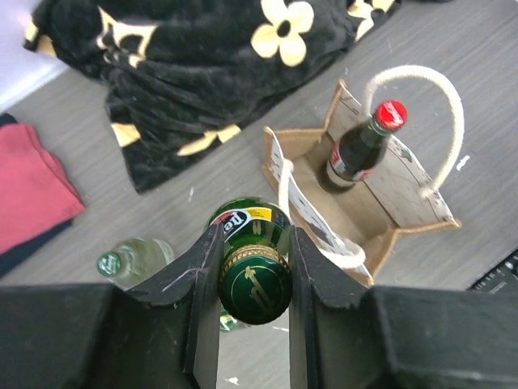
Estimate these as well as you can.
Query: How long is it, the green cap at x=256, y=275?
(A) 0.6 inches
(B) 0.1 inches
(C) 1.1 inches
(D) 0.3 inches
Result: C
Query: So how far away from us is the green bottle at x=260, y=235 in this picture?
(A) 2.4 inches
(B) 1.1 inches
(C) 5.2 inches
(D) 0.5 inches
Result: C
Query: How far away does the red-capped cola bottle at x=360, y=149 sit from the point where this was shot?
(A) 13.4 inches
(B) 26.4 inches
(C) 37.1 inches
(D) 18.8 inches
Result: A
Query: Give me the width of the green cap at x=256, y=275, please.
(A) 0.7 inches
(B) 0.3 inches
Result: A
